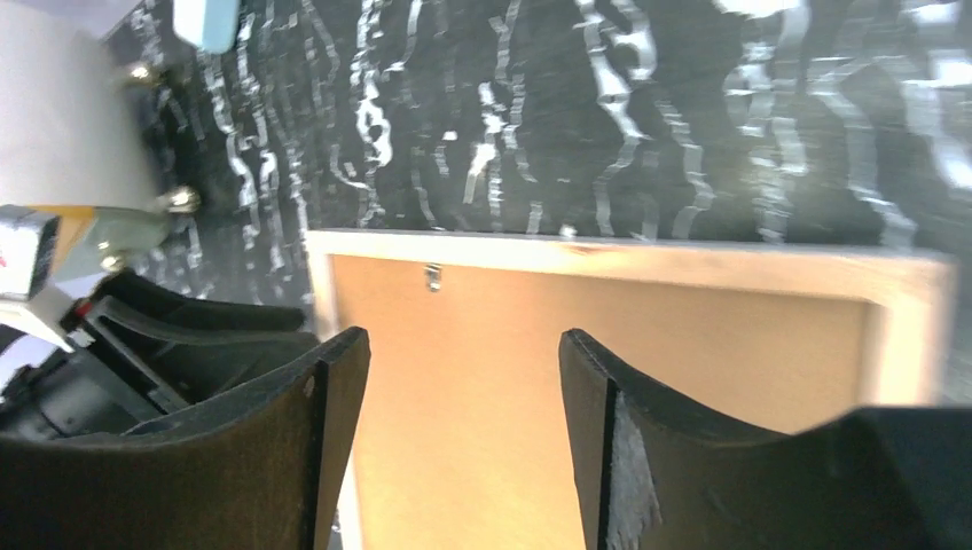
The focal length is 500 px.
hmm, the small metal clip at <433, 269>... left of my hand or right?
My answer: left.
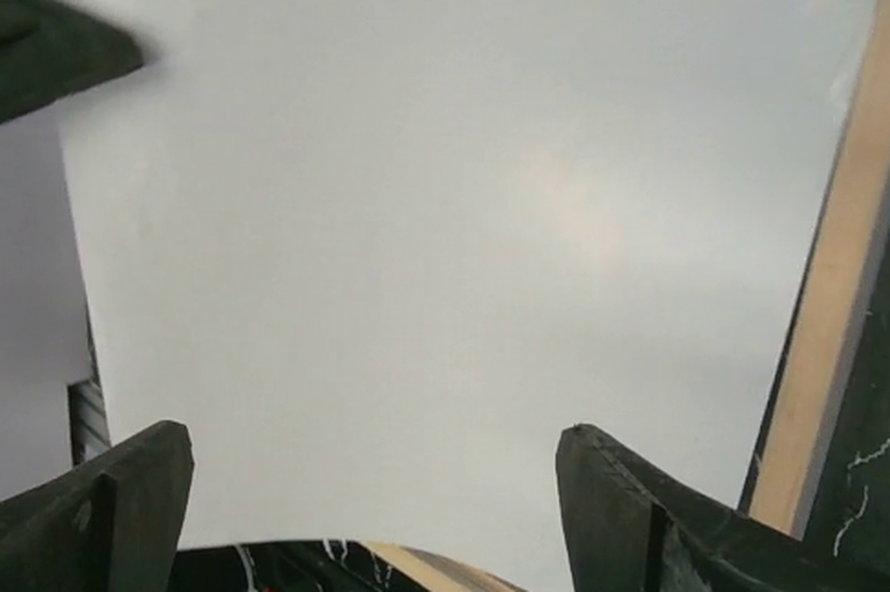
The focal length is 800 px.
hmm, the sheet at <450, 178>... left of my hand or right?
My answer: right.
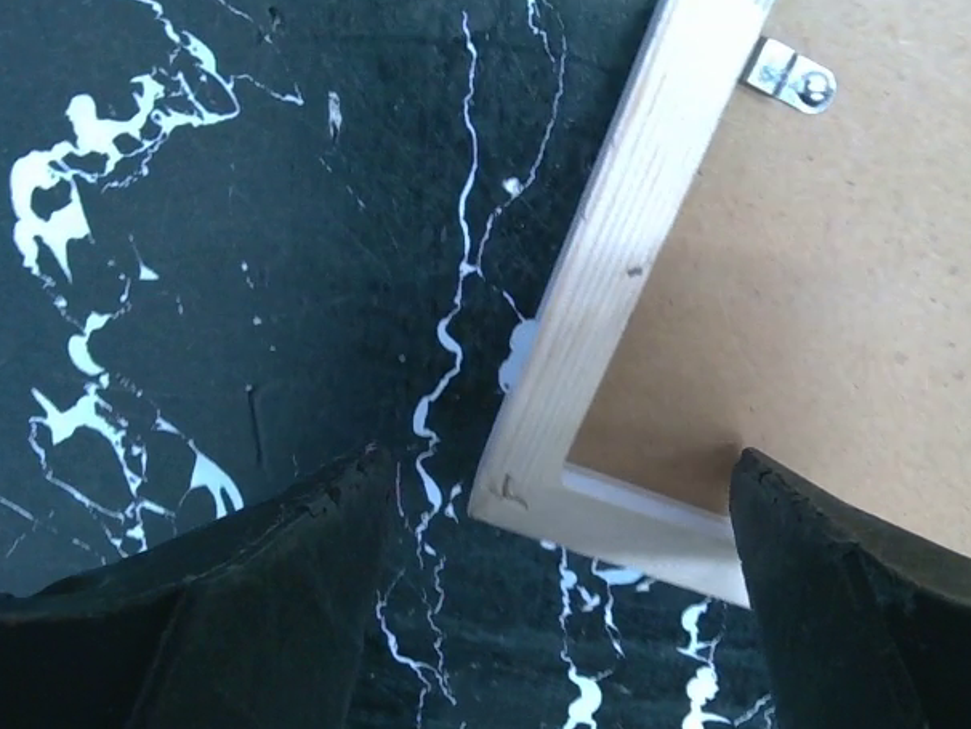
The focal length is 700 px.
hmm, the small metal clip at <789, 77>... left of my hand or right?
My answer: right.
